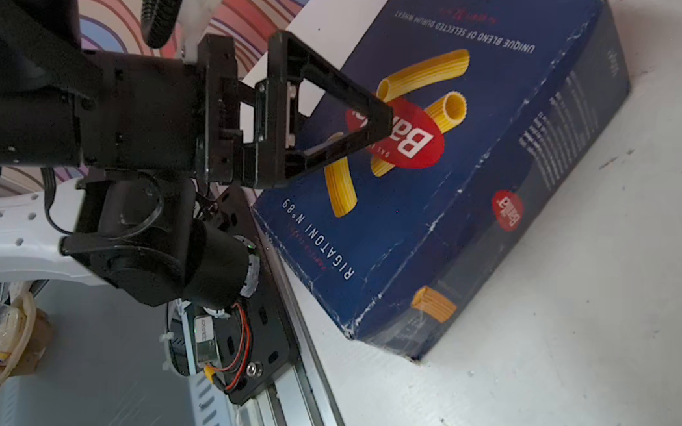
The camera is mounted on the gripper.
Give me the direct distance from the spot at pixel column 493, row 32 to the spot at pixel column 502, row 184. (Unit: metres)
0.078
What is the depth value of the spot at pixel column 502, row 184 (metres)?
0.232
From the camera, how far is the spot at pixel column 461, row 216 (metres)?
0.226
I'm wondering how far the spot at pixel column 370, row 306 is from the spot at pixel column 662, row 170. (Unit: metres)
0.164
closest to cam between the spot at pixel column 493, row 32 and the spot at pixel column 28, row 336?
spot at pixel column 493, row 32
